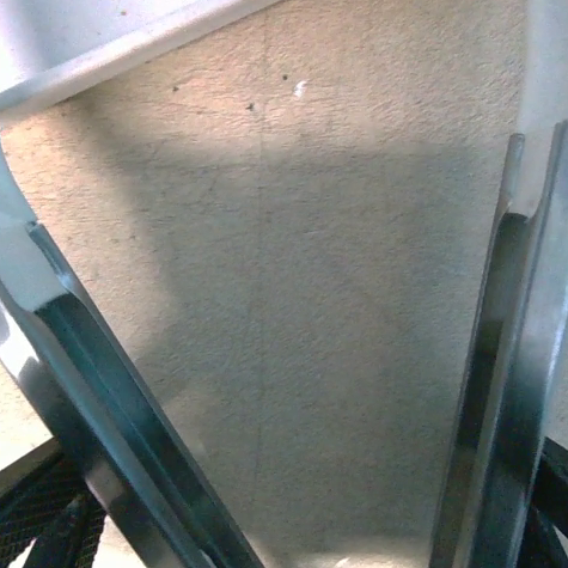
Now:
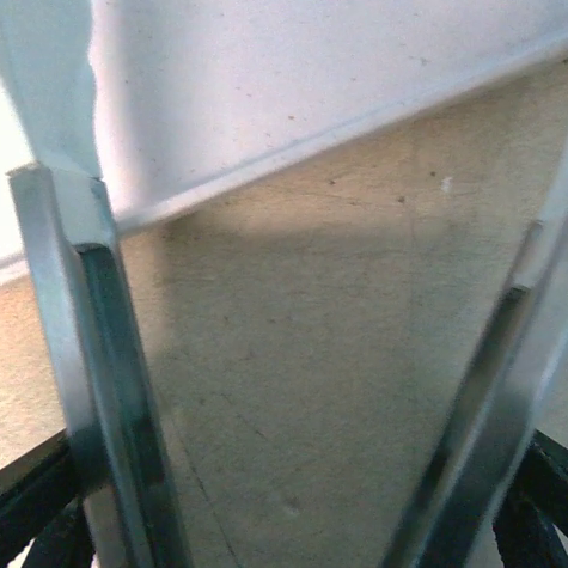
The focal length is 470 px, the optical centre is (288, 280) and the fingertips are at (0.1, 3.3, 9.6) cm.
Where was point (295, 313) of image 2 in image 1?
[139, 232]
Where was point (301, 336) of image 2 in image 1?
[148, 256]
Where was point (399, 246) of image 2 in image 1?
[248, 159]
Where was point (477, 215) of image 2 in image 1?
[332, 124]
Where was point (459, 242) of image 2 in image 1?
[312, 153]
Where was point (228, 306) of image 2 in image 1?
[71, 226]
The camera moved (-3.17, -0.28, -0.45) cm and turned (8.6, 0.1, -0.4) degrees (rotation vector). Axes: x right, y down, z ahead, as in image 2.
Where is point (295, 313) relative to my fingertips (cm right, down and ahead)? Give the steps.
In image 1: (139, 232)
Lens distortion: small
Without the rotation = (139, 232) rotated by (-8.6, -0.1, 0.4) degrees = (139, 302)
Shift in x = 139 - 295 = -156 px
Pixels from centre = 139 - 288 = -149 px
Depth = (focal length · move right - pixels from centre · move ahead) / shift = (470 · (-3.17) - (-149) · (-0.45)) / (-156) = (-1489.9 - 67.05) / (-156) = -1556.95 / (-156) = 10.0 cm
Right of the camera = (x - centre x) · depth / focal length = (295 - 288) · 10.0 / 470 = 0.1 cm
Down from the camera = (y - centre y) · depth / focal length = (313 - 280) · 10.0 / 470 = 0.7 cm
Offset = (right, down, depth) - fingertips = (0.1, 0.7, 10.0) - (0.1, 3.3, 9.6) = (0.0, -2.6, 0.4) cm
Would closing now pinch that exact spot? no
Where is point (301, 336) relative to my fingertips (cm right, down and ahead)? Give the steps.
In image 1: (148, 256)
Lens distortion: small
Without the rotation = (148, 256) rotated by (-8.6, -0.1, 0.4) degrees = (147, 326)
Shift in x = 147 - 301 = -154 px
Pixels from centre = 147 - 288 = -141 px
Depth = (focal length · move right - pixels from centre · move ahead) / shift = (470 · (-3.17) - (-141) · (-0.45)) / (-154) = (-1489.9 - 63.45) / (-154) = -1553.35 / (-154) = 10.1 cm
Right of the camera = (x - centre x) · depth / focal length = (301 - 288) · 10.1 / 470 = 0.3 cm
Down from the camera = (y - centre y) · depth / focal length = (336 - 280) · 10.1 / 470 = 1.2 cm
Offset = (right, down, depth) - fingertips = (0.3, 1.2, 10.1) - (0.1, 3.3, 9.6) = (0.2, -2.1, 0.5) cm
Would closing now pinch that exact spot? maybe
